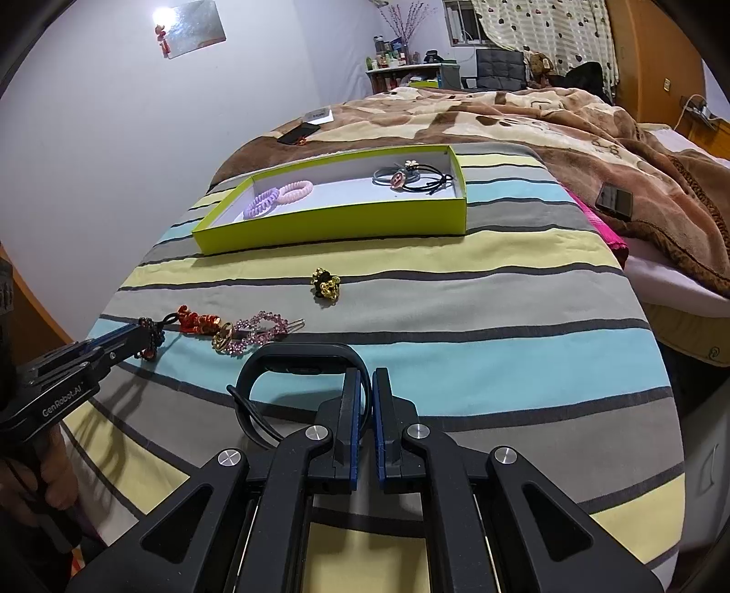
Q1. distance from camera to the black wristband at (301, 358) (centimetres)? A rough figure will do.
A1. The camera is 13 centimetres from the black wristband at (301, 358).

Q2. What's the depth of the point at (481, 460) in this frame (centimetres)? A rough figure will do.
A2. It's about 6 centimetres away.

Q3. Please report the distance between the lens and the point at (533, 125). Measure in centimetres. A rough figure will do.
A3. About 62 centimetres.

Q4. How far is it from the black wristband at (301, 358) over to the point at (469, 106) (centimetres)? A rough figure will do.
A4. Close to 109 centimetres.

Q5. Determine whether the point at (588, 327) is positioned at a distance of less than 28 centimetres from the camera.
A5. Yes.

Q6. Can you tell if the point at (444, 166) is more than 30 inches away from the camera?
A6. No.

